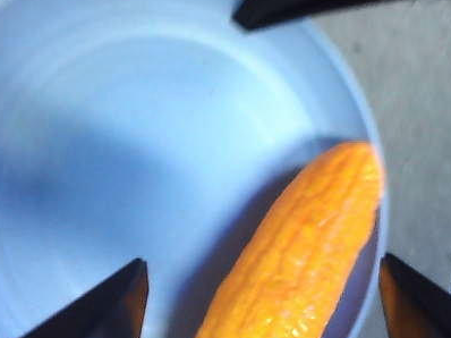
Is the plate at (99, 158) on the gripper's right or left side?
Left.

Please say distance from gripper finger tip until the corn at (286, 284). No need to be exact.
Approximately 10 cm.

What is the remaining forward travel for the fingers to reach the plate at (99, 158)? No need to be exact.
Approximately 12 cm.

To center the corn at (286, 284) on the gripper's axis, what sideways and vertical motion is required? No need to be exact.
Right by 1 cm; down by 6 cm.

